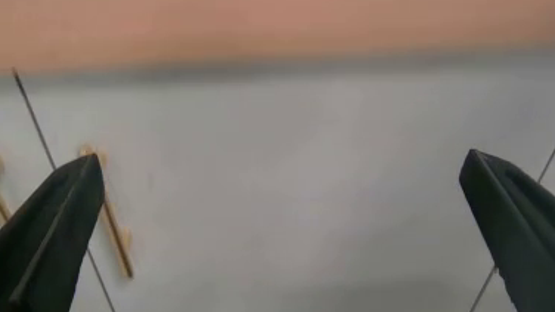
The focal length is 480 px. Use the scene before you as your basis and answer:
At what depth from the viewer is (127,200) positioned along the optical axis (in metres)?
0.36

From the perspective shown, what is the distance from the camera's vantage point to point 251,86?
29.8 cm

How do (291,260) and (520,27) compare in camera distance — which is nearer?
(520,27)

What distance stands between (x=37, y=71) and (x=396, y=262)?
342mm

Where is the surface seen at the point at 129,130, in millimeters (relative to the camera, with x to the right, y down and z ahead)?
(-98, -16, 312)

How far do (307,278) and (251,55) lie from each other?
254mm

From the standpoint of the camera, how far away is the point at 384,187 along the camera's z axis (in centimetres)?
37.9

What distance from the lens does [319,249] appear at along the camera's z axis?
16.69 inches

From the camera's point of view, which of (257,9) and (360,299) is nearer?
(257,9)

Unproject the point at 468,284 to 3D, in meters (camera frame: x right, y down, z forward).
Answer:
(0.196, 0.133, 0.495)

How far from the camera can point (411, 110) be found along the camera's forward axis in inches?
12.86

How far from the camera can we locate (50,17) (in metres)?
0.29

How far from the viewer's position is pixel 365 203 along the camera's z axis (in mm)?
389

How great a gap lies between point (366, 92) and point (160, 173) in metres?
0.15

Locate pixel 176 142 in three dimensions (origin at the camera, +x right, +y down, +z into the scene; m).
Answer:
(-0.069, -0.009, 0.324)

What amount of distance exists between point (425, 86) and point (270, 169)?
0.389 feet

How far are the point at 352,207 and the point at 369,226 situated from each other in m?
0.03

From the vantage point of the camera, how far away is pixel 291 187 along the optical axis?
1.203 ft

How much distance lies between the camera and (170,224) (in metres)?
0.38

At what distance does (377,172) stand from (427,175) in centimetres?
4.1

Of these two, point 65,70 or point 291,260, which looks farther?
point 291,260
